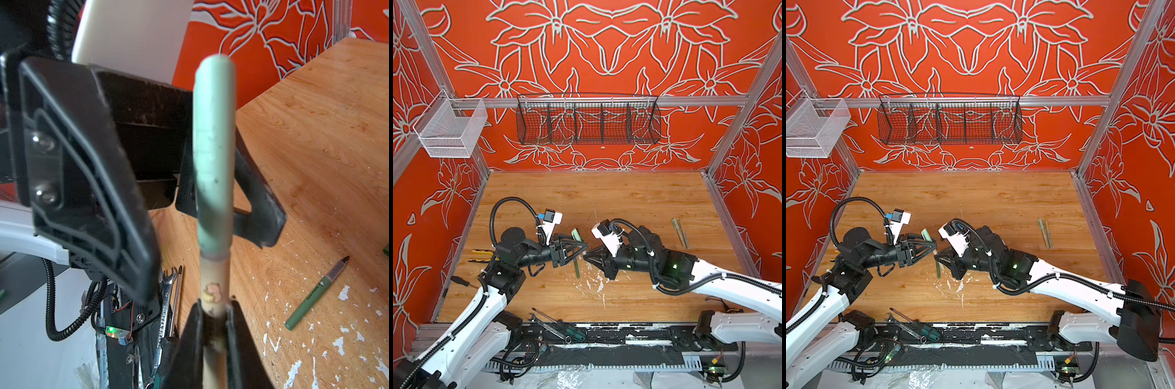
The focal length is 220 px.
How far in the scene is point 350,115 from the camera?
42.1cm

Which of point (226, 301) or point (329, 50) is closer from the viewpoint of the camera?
point (226, 301)

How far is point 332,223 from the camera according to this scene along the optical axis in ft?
1.053

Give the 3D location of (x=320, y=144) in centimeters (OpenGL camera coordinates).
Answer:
(25.5, 9.5, -41.3)

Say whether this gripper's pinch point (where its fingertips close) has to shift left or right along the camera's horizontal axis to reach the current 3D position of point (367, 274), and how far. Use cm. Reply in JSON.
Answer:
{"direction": "right", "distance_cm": 21.7}

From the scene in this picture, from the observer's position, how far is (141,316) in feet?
1.210

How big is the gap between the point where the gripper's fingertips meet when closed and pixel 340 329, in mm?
251

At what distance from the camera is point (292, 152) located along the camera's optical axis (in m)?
0.435

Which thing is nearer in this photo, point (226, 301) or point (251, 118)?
point (226, 301)

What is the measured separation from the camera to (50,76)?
0.077m

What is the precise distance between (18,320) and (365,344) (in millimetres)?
638

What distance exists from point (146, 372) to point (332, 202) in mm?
372

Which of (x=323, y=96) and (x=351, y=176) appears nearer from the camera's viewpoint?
(x=351, y=176)

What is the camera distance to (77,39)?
98 mm

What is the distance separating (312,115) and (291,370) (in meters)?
0.451

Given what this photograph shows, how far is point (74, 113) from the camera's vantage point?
0.239 ft

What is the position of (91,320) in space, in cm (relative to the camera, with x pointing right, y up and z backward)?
(-18.1, -20.9, -41.5)

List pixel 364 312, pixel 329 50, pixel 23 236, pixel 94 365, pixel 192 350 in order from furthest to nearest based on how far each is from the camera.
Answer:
pixel 329 50 → pixel 94 365 → pixel 23 236 → pixel 364 312 → pixel 192 350

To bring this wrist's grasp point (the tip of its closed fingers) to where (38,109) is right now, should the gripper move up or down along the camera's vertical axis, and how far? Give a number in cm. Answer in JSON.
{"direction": "up", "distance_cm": 7.5}

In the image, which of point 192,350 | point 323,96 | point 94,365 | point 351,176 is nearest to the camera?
point 192,350

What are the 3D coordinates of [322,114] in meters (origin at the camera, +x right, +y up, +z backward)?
(0.288, 0.169, -0.457)

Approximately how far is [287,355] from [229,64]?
0.314 metres

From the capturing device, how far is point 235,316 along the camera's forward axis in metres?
0.081

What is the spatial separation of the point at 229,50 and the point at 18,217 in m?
0.560

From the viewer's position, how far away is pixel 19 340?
0.476 m

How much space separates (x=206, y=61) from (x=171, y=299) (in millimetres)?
371

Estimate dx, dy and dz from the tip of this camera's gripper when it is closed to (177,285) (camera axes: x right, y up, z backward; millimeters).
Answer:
(-36, -96, -284)
